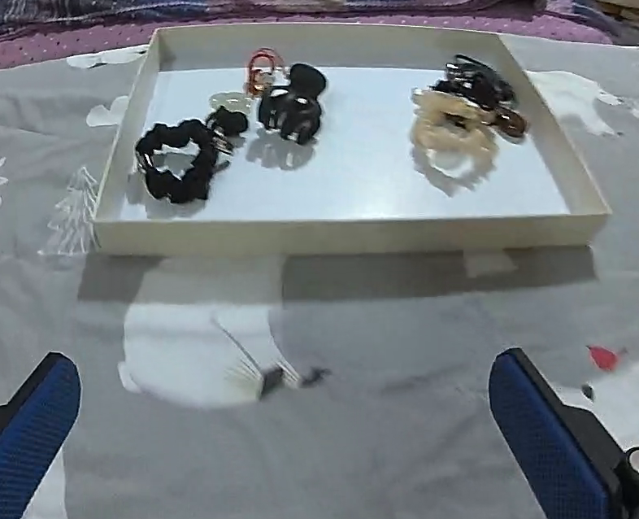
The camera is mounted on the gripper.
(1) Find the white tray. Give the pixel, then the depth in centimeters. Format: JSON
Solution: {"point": [345, 232], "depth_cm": 28.8}
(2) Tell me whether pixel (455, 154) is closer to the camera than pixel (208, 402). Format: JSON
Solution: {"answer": false}
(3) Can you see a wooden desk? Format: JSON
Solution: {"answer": false}
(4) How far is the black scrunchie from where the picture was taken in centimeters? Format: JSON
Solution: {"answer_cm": 34.6}
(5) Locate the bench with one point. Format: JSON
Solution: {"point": null}
